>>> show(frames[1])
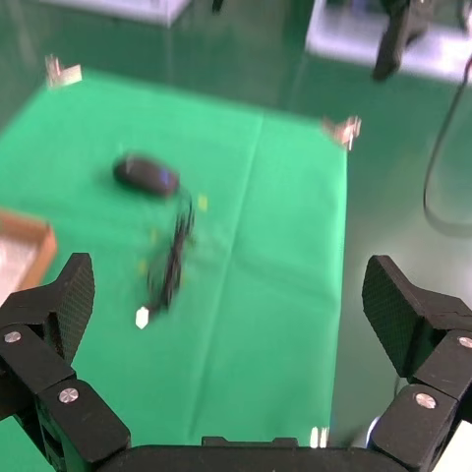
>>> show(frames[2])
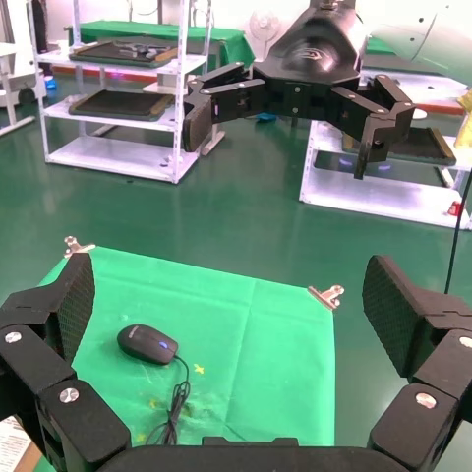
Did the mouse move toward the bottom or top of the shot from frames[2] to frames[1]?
Top
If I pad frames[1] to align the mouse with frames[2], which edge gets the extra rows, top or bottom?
Top
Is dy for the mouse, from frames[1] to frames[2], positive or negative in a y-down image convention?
Positive
